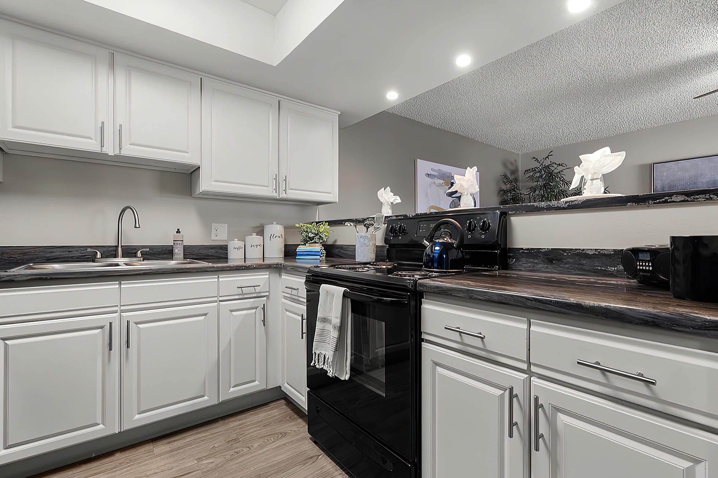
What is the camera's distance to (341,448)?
152cm

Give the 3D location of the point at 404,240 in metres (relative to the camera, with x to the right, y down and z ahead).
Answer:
(0.27, 0.01, 1.96)

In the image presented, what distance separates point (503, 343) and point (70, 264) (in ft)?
7.48

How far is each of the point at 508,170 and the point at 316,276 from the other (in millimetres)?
4925

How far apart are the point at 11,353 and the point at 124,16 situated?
1.60m

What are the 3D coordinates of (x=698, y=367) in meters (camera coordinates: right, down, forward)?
(0.64, 0.24, 0.64)

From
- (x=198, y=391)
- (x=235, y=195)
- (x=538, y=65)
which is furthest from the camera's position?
(x=538, y=65)

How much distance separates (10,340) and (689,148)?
5.90 metres

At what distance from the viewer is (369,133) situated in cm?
358

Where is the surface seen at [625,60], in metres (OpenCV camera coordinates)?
(2.30, -1.54, 2.91)

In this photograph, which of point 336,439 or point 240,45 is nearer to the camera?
point 336,439

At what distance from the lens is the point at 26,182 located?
6.28 ft

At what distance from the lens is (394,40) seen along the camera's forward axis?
1.83 meters

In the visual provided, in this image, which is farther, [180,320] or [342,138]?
[342,138]

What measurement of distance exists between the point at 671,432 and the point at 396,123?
3633 mm

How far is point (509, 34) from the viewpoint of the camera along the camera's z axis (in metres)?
1.76

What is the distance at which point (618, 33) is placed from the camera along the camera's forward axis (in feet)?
8.32

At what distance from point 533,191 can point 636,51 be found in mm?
2422

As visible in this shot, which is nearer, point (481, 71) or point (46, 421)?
point (46, 421)

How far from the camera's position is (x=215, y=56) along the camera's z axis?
79.1 inches

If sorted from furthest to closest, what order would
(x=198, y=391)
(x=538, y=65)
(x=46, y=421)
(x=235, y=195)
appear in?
(x=538, y=65), (x=235, y=195), (x=198, y=391), (x=46, y=421)

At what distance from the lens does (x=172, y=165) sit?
87.0 inches

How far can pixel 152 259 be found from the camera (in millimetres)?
2250
